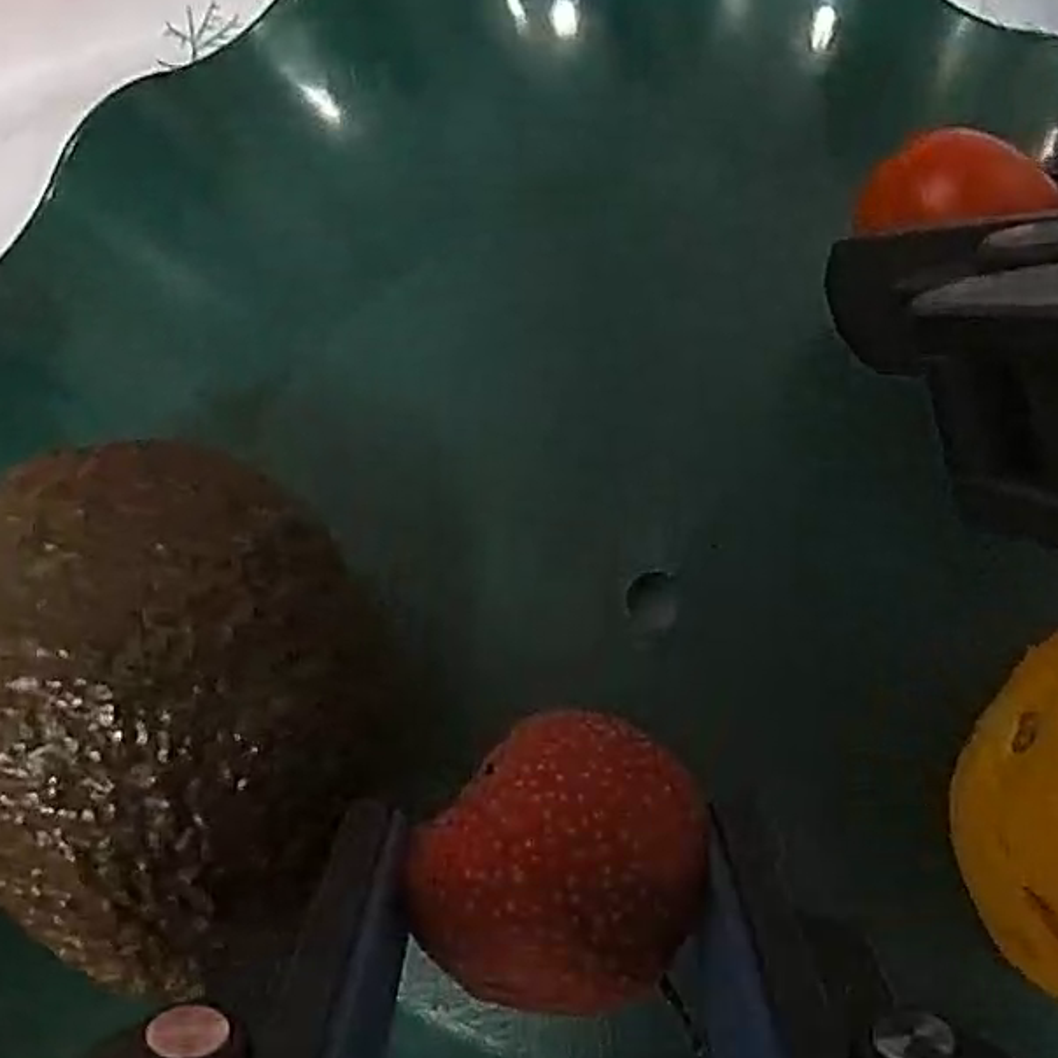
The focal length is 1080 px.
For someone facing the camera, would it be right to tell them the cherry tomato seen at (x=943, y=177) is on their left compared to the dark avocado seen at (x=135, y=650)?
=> yes
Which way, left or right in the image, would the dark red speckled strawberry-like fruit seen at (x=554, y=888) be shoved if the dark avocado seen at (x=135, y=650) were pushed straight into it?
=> right
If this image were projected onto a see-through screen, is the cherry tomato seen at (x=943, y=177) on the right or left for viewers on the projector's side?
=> right
